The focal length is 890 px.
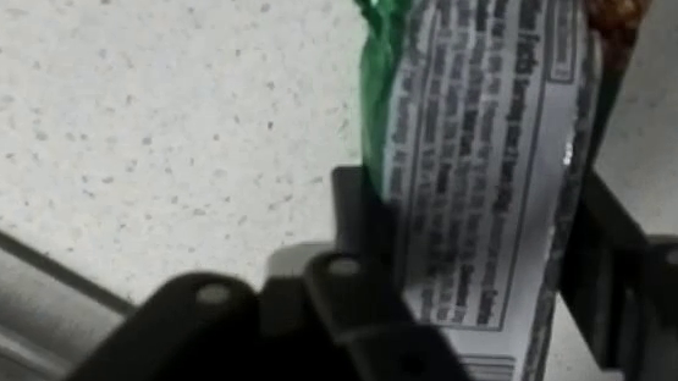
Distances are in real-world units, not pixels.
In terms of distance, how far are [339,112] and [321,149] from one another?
0.013 meters

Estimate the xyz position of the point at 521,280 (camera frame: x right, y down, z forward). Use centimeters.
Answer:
(3.1, 1.5, 15.6)

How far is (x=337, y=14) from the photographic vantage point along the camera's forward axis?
9.56 inches

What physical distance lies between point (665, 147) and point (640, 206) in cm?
2.2

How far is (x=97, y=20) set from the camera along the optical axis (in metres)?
0.240

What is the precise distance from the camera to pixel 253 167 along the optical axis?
269mm

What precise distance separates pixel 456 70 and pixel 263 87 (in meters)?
0.120

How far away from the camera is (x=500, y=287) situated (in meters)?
0.156

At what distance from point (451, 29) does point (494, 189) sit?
28mm

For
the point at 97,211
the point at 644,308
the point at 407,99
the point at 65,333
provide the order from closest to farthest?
the point at 644,308, the point at 407,99, the point at 97,211, the point at 65,333

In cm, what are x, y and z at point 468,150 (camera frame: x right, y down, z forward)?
(2.1, -0.7, 14.6)

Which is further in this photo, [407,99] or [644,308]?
[407,99]

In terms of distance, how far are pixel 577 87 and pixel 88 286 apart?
197 millimetres

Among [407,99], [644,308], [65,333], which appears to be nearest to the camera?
[644,308]

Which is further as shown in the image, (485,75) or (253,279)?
(253,279)

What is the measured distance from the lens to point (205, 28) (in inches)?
9.57

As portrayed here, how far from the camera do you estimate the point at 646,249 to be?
13.2 cm

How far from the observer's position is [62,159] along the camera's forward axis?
264 mm

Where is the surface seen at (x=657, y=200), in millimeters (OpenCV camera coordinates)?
(99, 3, 283)

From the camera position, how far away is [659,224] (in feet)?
0.944

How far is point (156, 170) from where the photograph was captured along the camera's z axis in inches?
10.54

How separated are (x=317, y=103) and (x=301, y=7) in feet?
0.099
